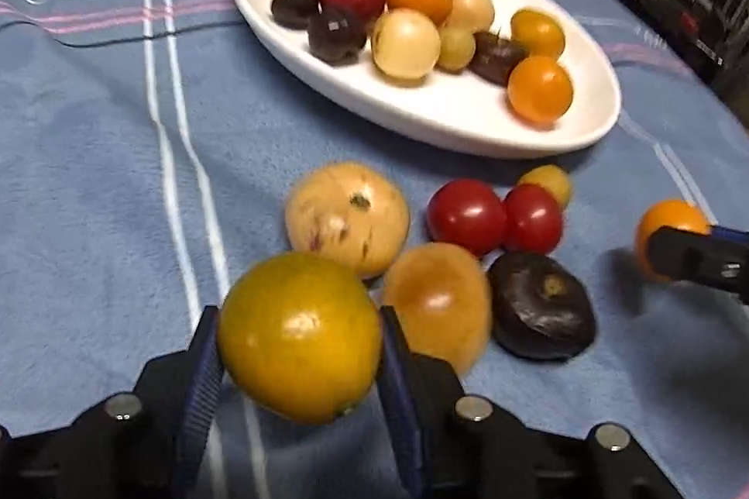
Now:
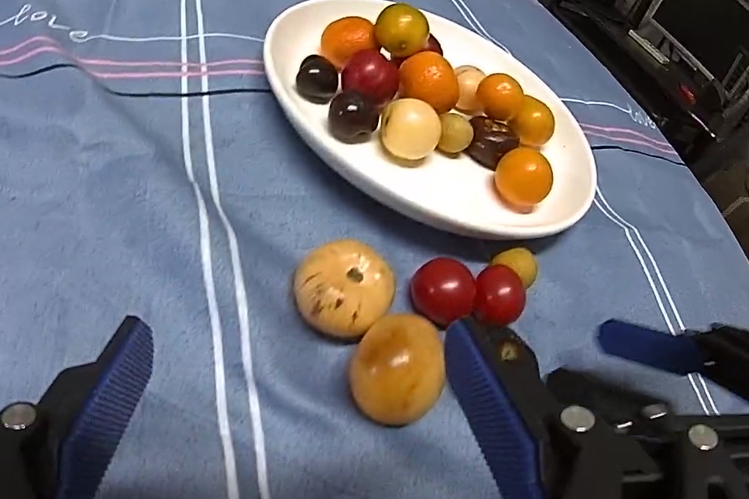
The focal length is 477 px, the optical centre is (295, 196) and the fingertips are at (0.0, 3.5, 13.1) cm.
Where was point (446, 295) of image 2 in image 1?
[470, 223]
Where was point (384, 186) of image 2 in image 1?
[383, 102]
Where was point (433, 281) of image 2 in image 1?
[453, 208]
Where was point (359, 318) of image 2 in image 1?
[372, 252]
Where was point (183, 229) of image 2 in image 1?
[143, 172]
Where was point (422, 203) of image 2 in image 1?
[430, 118]
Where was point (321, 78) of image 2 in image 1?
[298, 3]
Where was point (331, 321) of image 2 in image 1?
[337, 258]
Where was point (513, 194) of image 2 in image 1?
[531, 109]
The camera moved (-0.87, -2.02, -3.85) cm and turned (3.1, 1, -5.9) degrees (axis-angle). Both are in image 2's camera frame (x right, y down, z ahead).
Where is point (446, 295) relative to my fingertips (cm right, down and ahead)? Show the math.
Same point in image 1: (470, 223)
Lens distortion: too large to triangulate
Estimated depth: about 21.0 cm
Right of the camera: about 7.0 cm
Down from the camera: about 4.6 cm
From the fingertips = (right, down, depth) - fingertips = (7.0, 4.6, 21.0) - (0.0, 3.5, 13.1) = (7.0, 1.1, 7.9) cm
Between the fingers? no
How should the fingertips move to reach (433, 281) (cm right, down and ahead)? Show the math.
Same point in image 1: (453, 208)
Lens distortion: too large to triangulate
Estimated depth: about 21.4 cm
Right of the camera: about 6.4 cm
Down from the camera: about 4.0 cm
From the fingertips = (right, down, depth) - fingertips = (6.4, 4.0, 21.4) - (0.0, 3.5, 13.1) = (6.4, 0.5, 8.3) cm
Between the fingers? no
